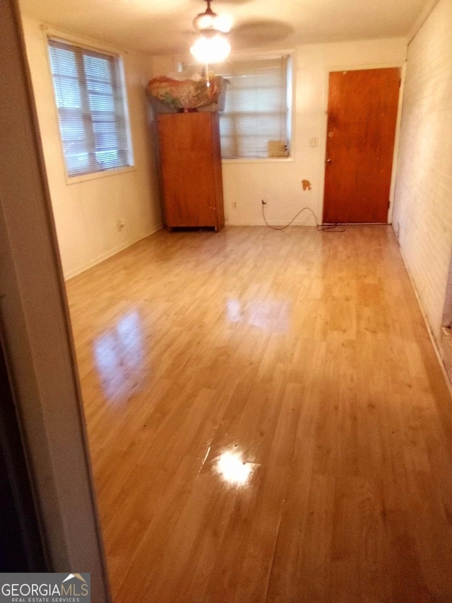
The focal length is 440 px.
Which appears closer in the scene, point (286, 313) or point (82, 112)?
point (286, 313)

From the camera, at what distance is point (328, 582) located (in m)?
1.35

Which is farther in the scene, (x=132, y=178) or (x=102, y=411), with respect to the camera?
(x=132, y=178)

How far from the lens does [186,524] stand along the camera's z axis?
1.57m

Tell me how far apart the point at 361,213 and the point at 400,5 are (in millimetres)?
2624

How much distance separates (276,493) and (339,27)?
4.79 metres

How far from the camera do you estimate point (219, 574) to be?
1.39 metres

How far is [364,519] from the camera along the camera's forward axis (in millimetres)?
1560

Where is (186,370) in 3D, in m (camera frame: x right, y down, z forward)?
(-0.23, 0.40, 2.59)

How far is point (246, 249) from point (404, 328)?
251cm

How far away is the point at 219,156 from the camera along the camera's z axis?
19.8 feet

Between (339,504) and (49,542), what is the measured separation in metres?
1.16

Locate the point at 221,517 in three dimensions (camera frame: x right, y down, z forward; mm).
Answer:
(-17, 775, 1599)

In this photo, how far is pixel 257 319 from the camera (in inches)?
128

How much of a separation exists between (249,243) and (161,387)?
3.30m

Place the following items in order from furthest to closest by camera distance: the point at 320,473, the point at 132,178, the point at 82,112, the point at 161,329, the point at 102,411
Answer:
the point at 132,178
the point at 82,112
the point at 161,329
the point at 102,411
the point at 320,473

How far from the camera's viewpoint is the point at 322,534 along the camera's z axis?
1.51 metres

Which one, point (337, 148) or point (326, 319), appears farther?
point (337, 148)

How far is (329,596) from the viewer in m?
1.31

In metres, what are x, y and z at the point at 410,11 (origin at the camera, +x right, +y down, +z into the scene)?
(1.72, -2.69, 4.13)

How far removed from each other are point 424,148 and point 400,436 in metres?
2.73

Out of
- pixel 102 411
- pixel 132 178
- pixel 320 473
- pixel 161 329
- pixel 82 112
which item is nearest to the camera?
pixel 320 473

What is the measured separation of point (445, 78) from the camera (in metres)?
3.02
